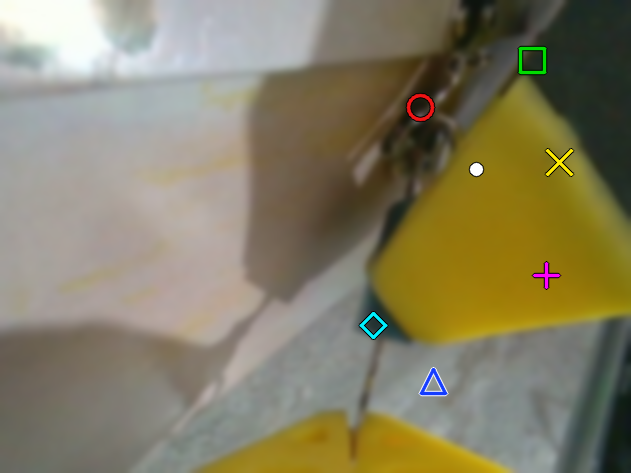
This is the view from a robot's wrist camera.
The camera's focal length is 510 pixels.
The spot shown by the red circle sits 9.1 cm from the camera.
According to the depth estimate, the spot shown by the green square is 6.2 cm from the camera.
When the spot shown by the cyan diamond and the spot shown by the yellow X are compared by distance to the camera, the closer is the spot shown by the yellow X.
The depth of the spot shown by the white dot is 6.6 cm.
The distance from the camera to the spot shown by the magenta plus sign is 6.6 cm.
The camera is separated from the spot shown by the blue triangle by 26.2 cm.
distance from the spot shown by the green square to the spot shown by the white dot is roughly 1.5 cm
